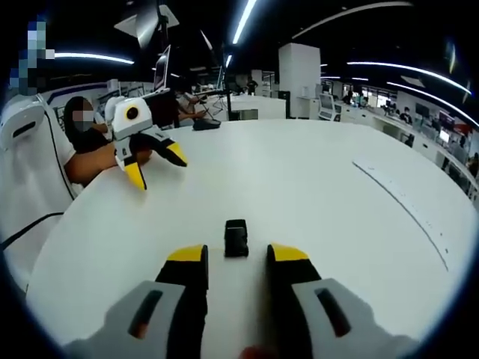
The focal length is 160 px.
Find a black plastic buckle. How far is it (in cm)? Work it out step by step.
Location: (236, 237)
Edges: (224, 239), (247, 237)
Size in pixels = √((247 - 224)² + (239 - 237)²) = 23 px
Physical size ≈ 2.1 cm
Depth = focal length · physical size / size in pixels = 160 · 2.1 / 23 = 14.6 cm
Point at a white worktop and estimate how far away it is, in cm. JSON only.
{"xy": [314, 187], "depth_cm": 23.1}
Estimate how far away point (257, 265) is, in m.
0.129
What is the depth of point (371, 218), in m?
0.161
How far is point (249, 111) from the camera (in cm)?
201.5
